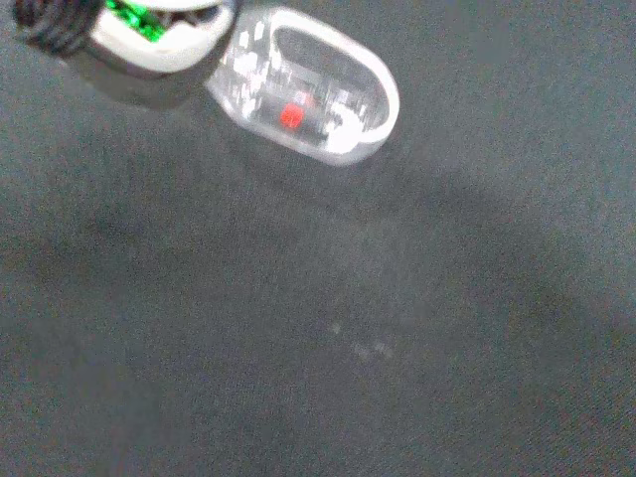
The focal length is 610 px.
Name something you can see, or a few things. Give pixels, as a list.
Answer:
- small clear scoop-shaped weighing funnel (308,84)

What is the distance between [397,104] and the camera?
0.687ft

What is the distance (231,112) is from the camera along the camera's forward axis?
0.670 feet

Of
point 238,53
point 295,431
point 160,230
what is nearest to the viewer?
point 295,431

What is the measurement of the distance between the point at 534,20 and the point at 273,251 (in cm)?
15.4

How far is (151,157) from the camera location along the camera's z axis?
0.19 metres

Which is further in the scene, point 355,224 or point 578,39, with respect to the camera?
point 578,39

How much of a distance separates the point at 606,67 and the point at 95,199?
0.20 meters

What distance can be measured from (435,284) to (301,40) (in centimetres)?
9.5

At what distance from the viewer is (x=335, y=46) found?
0.693 feet

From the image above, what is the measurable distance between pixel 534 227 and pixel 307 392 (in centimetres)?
9.4

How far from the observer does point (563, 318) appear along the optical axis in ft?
0.61

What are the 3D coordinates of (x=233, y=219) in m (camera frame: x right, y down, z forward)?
(-0.027, -0.006, 0.186)

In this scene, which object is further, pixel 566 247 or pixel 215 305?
pixel 566 247

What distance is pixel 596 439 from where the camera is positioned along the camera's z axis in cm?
17.0

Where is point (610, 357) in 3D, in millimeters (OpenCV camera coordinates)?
(86, 35, 183)

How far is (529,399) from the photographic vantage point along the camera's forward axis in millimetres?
173

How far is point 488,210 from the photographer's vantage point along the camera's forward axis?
0.20 m
